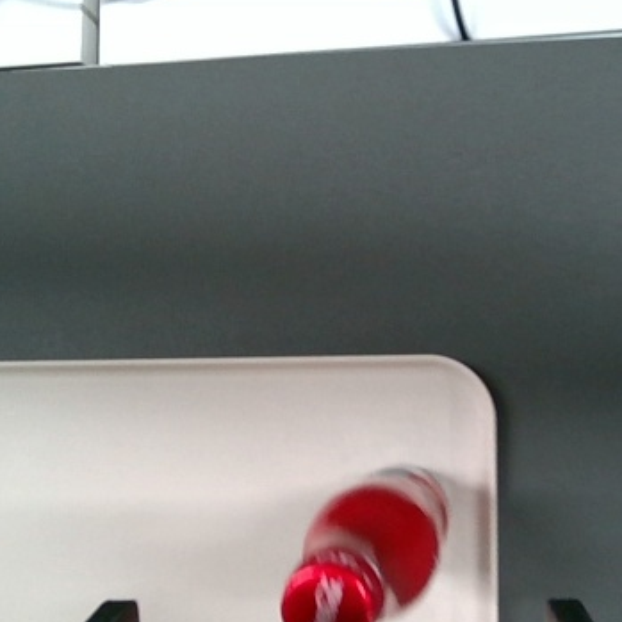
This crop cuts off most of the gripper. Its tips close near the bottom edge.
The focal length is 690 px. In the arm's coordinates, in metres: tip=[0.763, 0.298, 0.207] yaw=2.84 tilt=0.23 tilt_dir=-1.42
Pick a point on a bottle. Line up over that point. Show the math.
Bottle: at (366, 560)
Spot straight below the gripper: (359, 576)
Error right in the image ≈ 0.001 m
Error up in the image ≈ 0.003 m
Image right, in the arm's axes = (cos(yaw), sin(yaw)) = (cos(2.84), sin(2.84)) = (-0.955, 0.297)
Image up, in the arm's axes = (-sin(yaw), cos(yaw)) = (-0.297, -0.955)
Move = error right * image right + error up * image up = 0.001 * (-0.955, 0.297) + 0.003 * (-0.297, -0.955) = (-0.002, -0.003) m
New position = tip + move = (0.763, 0.298) + (-0.002, -0.003) = (0.761, 0.295) m
Length of the move = sqrt((-0.002)^2 + (-0.003)^2) = 0.004 m
Lined up already (within 0.02 m)? 0.004 < 0.02, so yes
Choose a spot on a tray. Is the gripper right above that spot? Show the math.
Tray: at (70, 482)
Spot straight below the gripper: (359, 576)
Error right in the image ≈ -0.192 m
Error up in the image ≈ 0.016 m
Image right, in the arm's axes = (cos(yaw), sin(yaw)) = (cos(2.84), sin(2.84)) = (-0.955, 0.297)
Image up, in the arm's axes = (-sin(yaw), cos(yaw)) = (-0.297, -0.955)
Move = error right * image right + error up * image up = -0.192 * (-0.955, 0.297) + 0.016 * (-0.297, -0.955) = (0.179, -0.072) m
New position = tip + move = (0.763, 0.298) + (0.179, -0.072) = (0.942, 0.226) m
Length of the move = sqrt(0.179^2 + (-0.072)^2) = 0.193 m
Lined up (within 0.02 m)? 0.193 >= 0.02, so no
